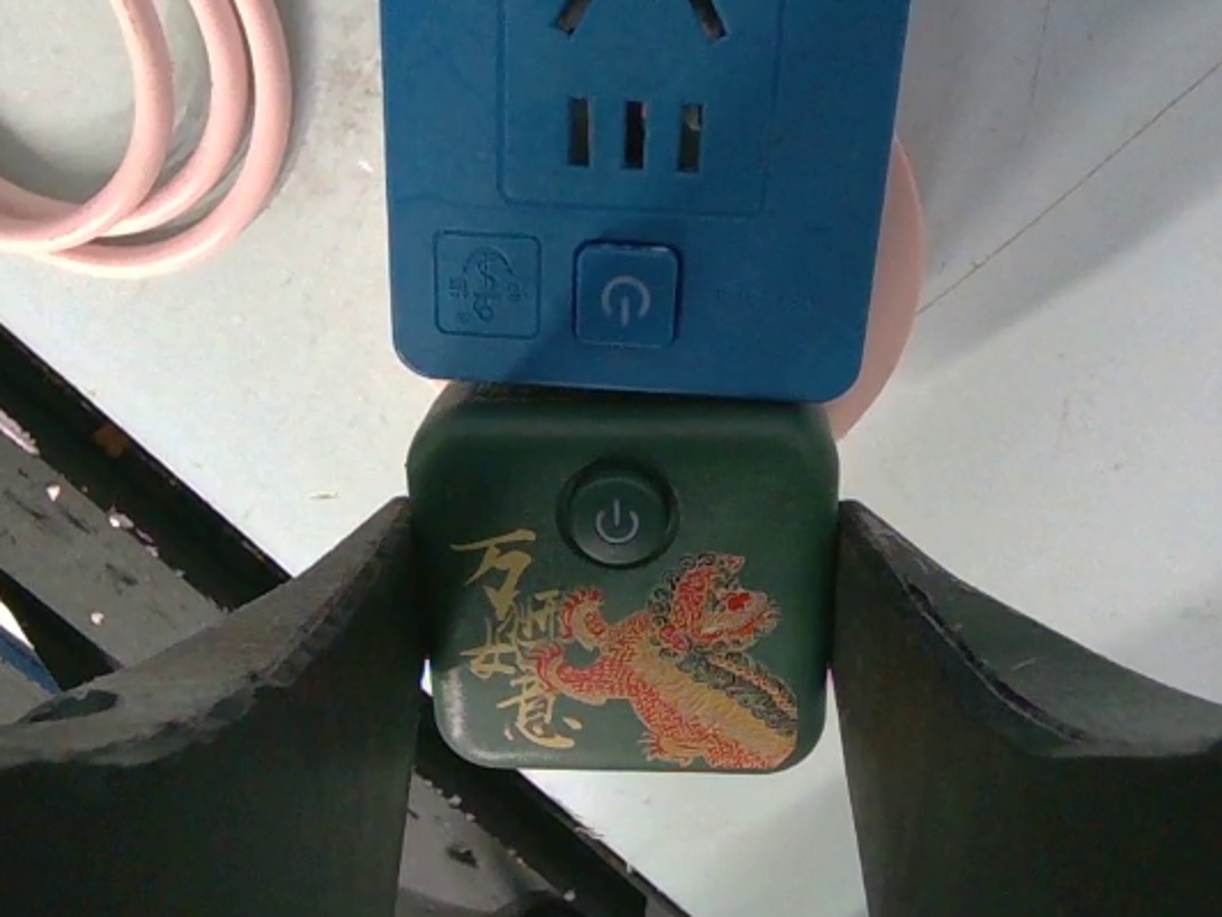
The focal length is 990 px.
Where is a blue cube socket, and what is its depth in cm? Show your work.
Pixel: (648, 21)
Edges: (386, 123), (891, 145)
Apparent span = √((891 − 386)² + (145 − 123)²) = 505 px
True span ≈ 5.8 cm
Distance from the camera = focal length × true span ÷ apparent span = 990 × 5.8 ÷ 505 = 11.4 cm
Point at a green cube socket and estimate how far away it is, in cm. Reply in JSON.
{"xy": [621, 513], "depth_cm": 12.4}
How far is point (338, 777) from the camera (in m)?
0.094
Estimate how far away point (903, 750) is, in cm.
9.5
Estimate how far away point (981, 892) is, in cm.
7.3
